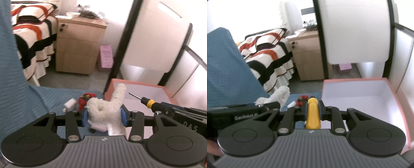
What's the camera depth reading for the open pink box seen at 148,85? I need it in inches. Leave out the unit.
18.8
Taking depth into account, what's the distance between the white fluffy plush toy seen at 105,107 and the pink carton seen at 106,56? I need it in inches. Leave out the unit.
46.5
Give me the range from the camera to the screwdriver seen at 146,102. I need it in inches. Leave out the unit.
7.8
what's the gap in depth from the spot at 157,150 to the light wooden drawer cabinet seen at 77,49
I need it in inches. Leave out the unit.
34.3
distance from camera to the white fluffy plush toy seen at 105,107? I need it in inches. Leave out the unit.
5.4
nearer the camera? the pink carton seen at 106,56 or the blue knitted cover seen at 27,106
blue knitted cover
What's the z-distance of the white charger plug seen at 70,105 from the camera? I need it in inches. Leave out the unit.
14.8
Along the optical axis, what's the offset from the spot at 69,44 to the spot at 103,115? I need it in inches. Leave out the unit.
-29.0
